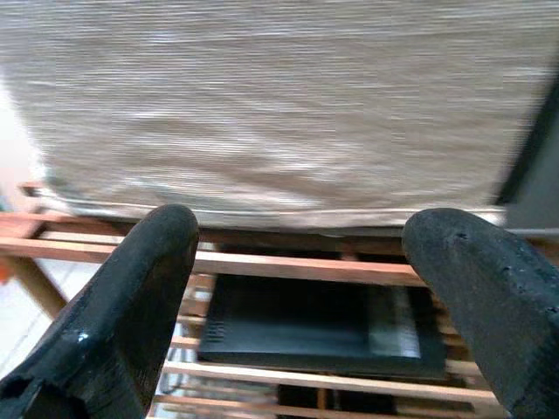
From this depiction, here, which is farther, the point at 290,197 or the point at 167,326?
the point at 290,197

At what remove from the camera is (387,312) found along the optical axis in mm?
391

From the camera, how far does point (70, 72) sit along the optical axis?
0.209m

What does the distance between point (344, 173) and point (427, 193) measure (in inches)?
2.35

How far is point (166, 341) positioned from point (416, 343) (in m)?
0.356

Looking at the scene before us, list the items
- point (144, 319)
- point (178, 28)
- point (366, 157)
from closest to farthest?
point (144, 319) → point (178, 28) → point (366, 157)

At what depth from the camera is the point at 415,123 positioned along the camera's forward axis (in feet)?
0.686

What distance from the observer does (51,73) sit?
0.212 meters

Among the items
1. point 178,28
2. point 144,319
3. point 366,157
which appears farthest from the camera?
point 366,157

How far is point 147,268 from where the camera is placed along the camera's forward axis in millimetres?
68

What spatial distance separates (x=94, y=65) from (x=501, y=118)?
0.240 metres

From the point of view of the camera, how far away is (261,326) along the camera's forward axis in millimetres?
394

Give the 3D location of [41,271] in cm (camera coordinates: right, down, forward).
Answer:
(-22.6, 6.4, 33.6)

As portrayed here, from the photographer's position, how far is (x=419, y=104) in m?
0.202

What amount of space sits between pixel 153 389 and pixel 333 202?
0.191m

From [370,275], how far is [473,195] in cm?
9.4

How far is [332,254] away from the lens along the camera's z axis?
28.9 centimetres

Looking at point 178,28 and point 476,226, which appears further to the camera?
point 178,28

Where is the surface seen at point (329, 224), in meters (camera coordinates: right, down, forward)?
(0.038, 0.015, 0.261)

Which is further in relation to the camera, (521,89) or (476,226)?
(521,89)

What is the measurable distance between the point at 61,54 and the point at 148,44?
0.055 meters

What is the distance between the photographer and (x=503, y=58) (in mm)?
185

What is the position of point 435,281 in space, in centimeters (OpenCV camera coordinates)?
(4.0, 2.0, 9.0)
